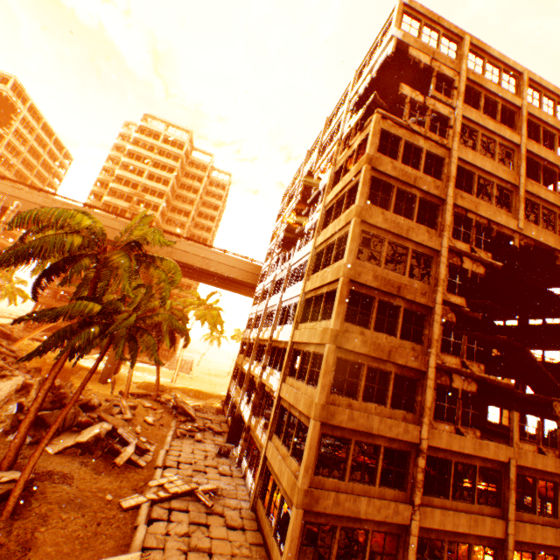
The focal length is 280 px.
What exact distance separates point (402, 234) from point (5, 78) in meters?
74.2

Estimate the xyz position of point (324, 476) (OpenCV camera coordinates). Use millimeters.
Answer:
(1706, 7586, 10812)

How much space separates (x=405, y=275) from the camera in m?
13.5

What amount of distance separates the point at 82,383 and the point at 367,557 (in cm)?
1288

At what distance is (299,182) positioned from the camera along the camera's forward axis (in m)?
30.3

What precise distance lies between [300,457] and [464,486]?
735 inches

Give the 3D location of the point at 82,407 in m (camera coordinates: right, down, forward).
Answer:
(-13.25, 8.55, 18.80)

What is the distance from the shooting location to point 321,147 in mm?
25641

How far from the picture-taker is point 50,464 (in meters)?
13.2

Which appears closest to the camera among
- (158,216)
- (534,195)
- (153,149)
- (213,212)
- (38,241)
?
(38,241)

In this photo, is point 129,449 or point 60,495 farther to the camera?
point 129,449

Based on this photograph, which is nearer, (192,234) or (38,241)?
(38,241)

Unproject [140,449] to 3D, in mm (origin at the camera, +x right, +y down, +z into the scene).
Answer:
(-8185, 9930, 16422)

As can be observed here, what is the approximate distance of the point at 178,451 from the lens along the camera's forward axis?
18.9 m

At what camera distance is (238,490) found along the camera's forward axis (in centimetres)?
1586

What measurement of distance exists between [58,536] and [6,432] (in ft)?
28.0

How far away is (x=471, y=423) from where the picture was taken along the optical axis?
24.7m

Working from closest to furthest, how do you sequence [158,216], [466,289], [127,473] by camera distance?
[127,473], [466,289], [158,216]

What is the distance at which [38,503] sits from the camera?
1053 centimetres

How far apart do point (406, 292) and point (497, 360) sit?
17312 millimetres

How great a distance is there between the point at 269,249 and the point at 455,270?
24.5 m

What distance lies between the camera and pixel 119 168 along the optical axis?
5488cm

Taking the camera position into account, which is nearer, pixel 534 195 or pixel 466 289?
pixel 534 195
